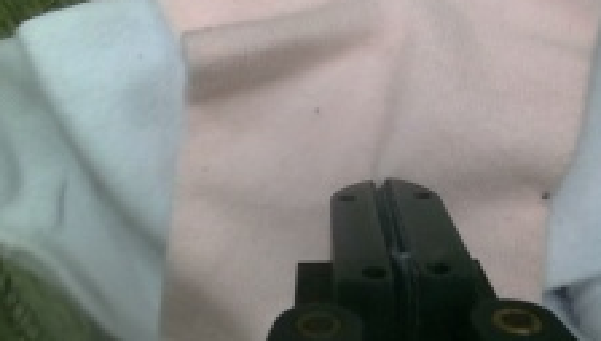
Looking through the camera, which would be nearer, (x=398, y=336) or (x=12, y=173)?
(x=398, y=336)

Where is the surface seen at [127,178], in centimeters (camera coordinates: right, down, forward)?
(-3.5, 0.2, 12.2)

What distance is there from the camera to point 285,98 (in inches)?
4.52

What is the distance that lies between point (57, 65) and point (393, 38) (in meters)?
0.069

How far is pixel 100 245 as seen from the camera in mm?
140

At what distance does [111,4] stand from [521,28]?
0.280 feet

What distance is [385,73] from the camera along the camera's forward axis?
11.9 centimetres

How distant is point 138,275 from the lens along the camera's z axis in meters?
0.137

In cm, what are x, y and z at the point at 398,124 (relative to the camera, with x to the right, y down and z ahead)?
(1.8, -0.8, 10.4)

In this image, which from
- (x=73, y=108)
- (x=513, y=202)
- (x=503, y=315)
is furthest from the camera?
(x=73, y=108)

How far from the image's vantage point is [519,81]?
119mm

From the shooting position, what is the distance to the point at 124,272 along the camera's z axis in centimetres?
13.7

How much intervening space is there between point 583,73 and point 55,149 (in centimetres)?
12.2

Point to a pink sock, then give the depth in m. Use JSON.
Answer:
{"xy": [366, 49], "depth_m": 0.124}

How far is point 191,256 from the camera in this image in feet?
0.334

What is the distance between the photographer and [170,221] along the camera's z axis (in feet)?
0.372

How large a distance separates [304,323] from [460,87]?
2.69 inches

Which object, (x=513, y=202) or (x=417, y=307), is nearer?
(x=417, y=307)
